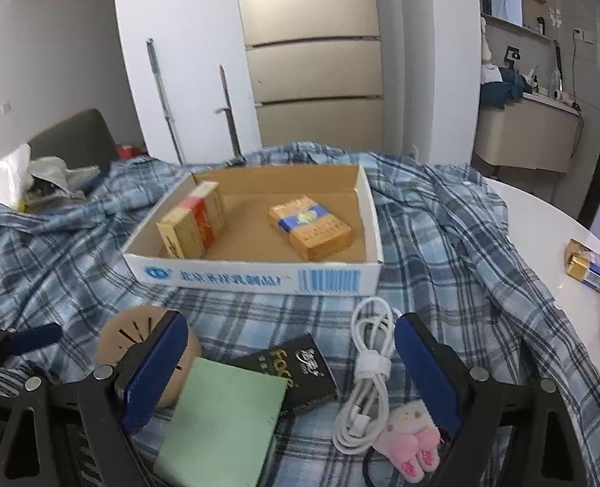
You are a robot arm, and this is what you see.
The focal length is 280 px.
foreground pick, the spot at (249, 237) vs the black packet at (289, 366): The black packet at (289, 366)
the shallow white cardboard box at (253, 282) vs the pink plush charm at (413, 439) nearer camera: The pink plush charm
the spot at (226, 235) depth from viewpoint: 31.4 cm
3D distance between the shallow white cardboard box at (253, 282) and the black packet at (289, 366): 8.6 cm
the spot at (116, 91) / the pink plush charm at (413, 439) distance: 365.4 cm
